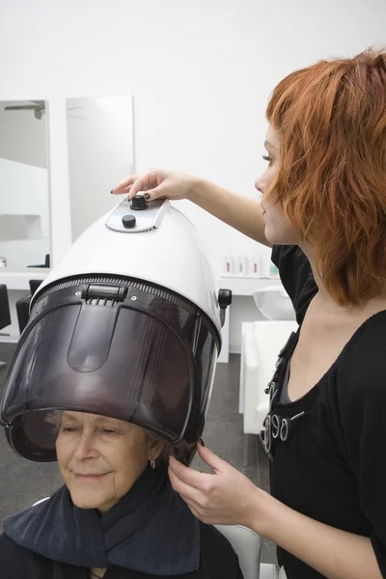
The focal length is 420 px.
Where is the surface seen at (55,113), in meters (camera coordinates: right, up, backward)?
(-1.23, 1.57, -3.80)

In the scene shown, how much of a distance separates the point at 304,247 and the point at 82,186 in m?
3.42

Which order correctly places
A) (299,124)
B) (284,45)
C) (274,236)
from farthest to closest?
(284,45) → (274,236) → (299,124)

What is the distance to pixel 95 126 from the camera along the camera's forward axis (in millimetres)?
3742

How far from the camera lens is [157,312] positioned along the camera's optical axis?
1.98ft

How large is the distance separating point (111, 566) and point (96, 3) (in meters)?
4.03

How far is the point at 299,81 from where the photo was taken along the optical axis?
67cm

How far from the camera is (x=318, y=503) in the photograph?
2.34 feet

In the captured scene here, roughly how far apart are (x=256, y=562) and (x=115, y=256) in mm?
700

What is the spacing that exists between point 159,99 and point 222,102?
0.54 metres

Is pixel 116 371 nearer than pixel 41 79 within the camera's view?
Yes

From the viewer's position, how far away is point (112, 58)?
3602 mm

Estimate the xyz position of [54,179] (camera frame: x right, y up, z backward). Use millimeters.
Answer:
(-1271, 1014, -3900)

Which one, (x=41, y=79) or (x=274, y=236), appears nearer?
(x=274, y=236)

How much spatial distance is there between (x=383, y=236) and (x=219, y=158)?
10.6ft

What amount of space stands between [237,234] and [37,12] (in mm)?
2543

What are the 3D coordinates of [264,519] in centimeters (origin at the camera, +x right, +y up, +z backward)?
(12, -37, -68)

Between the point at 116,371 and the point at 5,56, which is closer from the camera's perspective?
the point at 116,371

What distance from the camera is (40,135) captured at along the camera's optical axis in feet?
12.6

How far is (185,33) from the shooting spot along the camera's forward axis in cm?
350

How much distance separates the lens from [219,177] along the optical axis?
147 inches

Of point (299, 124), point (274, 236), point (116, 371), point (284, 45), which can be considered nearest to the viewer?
point (116, 371)

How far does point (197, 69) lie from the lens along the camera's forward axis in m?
3.55
